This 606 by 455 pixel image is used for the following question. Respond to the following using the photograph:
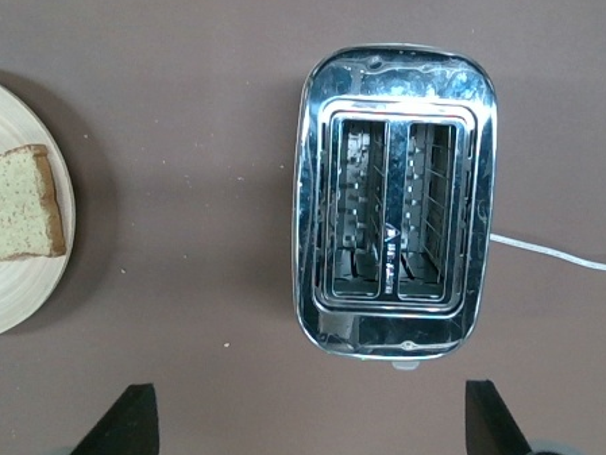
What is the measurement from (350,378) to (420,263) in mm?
211

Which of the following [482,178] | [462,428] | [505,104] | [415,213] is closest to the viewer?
[482,178]

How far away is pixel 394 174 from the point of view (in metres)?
0.397

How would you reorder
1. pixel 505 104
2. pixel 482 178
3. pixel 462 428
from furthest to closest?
pixel 462 428 → pixel 505 104 → pixel 482 178

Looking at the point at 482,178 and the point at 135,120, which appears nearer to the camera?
the point at 482,178

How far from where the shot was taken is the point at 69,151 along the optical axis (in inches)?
23.51

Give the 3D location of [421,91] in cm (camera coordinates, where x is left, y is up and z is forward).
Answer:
(-8.8, 10.1, 37.8)

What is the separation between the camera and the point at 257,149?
579 millimetres

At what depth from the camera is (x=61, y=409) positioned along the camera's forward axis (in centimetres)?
65.7

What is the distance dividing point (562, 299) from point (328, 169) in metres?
0.359

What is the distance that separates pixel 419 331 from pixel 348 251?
0.373 feet

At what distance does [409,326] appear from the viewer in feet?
1.372

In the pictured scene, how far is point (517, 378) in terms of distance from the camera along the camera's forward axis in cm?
60.6

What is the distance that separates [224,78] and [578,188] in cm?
40.9

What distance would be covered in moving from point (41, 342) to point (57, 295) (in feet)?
0.204

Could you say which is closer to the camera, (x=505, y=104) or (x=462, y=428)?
(x=505, y=104)

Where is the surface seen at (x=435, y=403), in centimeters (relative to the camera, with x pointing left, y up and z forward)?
(-15.8, -20.8, 61.9)

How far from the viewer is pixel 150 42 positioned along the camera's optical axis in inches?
22.26

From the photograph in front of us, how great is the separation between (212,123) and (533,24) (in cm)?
36.3

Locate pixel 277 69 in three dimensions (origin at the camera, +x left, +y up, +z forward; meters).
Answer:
(0.027, 0.171, 0.560)

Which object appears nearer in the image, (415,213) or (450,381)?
(415,213)

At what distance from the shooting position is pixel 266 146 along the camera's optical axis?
1.894ft

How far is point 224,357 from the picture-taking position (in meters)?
0.629
